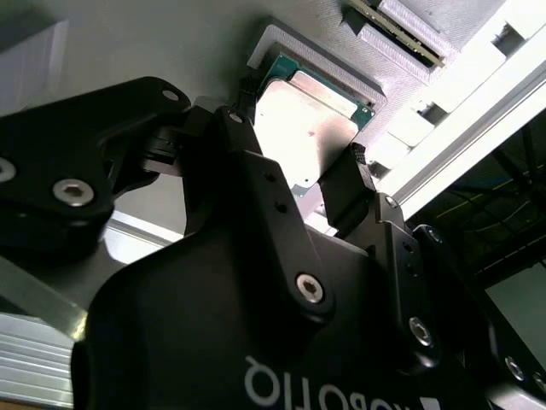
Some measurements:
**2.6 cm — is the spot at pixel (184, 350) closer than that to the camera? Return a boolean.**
False

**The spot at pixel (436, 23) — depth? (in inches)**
5.1 in

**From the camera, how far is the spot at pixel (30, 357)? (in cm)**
34.9 cm

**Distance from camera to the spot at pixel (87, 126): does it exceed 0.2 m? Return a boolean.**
False

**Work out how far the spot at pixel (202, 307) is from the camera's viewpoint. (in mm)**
64 mm

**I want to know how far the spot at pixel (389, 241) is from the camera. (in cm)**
10.0 cm

